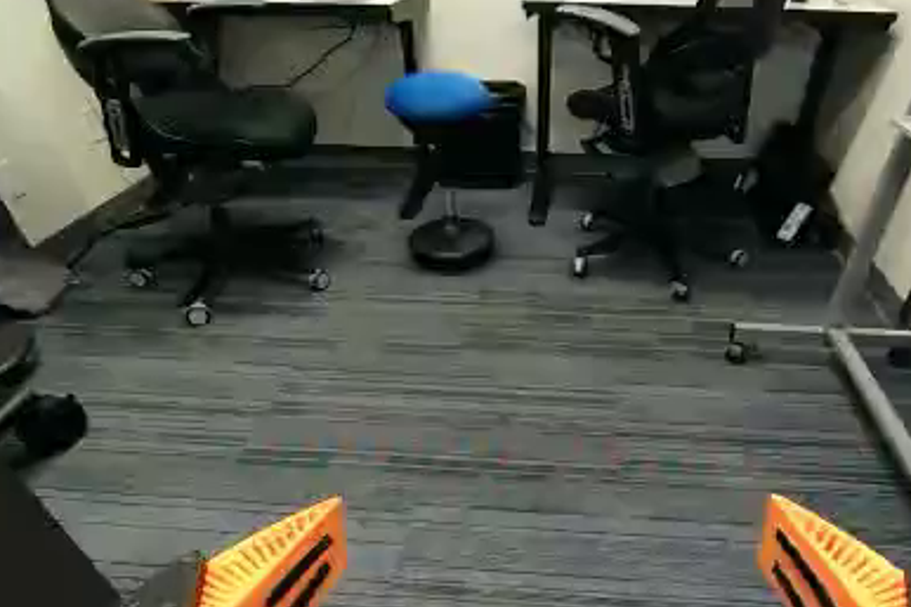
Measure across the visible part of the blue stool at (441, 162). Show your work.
Real size: about 61.5 cm
Edge pixels: (441, 72), (441, 270)
Apparent size = 270 - 72 = 198 px
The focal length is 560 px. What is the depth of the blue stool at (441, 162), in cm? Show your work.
Depth = focal length * real size / apparent size = 560 * 61.5 / 198 = 173.9 cm
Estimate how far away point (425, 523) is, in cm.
121.3
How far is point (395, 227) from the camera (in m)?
2.281
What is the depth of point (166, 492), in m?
1.262
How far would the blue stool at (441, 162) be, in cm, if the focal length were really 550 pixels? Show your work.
Depth = focal length * real size / apparent size = 550 * 61.5 / 198 = 170.8 cm
